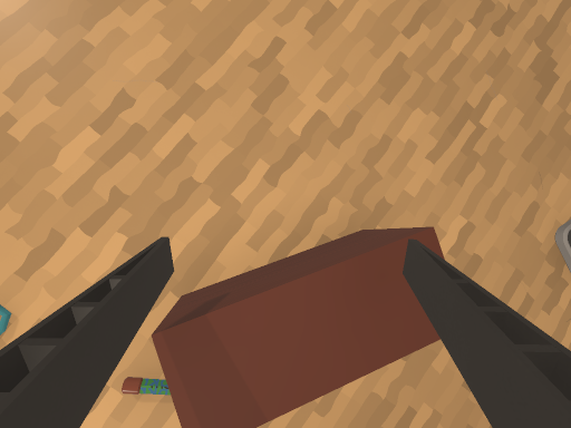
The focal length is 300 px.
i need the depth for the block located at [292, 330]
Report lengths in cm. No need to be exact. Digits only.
11
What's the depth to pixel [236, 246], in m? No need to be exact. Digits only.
0.17
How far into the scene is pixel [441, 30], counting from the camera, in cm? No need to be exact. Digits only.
21
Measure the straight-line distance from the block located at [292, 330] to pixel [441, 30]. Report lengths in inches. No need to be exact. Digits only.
9
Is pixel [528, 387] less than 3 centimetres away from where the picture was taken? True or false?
False
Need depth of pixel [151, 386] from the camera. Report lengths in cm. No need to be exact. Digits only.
15
